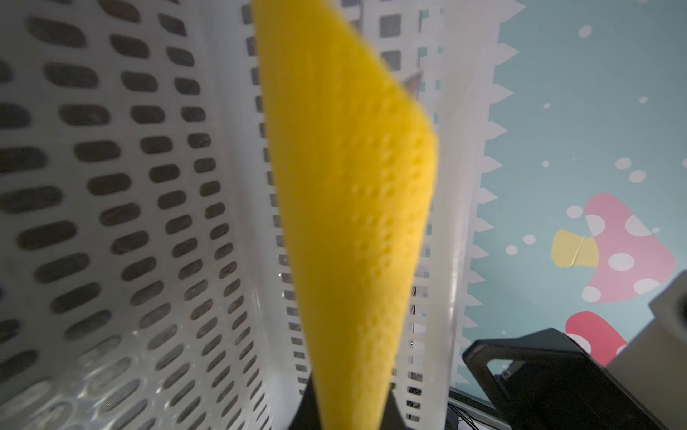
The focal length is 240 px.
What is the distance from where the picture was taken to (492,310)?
1.803ft

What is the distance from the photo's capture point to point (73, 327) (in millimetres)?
76

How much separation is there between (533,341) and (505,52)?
454 millimetres

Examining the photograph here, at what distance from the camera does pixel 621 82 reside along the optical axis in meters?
0.36

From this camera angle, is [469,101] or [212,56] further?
[212,56]

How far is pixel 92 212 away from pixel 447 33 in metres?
0.13

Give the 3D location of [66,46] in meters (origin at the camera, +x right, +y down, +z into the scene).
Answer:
(-0.081, -0.043, 0.069)

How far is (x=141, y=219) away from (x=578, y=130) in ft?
1.87

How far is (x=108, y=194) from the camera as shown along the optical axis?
0.08 metres

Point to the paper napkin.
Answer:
[353,186]

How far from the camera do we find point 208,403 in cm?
12.0

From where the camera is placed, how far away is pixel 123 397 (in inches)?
3.50

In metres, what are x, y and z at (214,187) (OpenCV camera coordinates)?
(-0.062, -0.009, 0.112)

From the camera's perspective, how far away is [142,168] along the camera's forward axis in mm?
87

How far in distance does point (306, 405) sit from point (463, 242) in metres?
0.08

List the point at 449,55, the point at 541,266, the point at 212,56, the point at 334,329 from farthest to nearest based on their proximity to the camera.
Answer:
the point at 541,266, the point at 212,56, the point at 449,55, the point at 334,329

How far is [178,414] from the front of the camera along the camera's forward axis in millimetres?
107
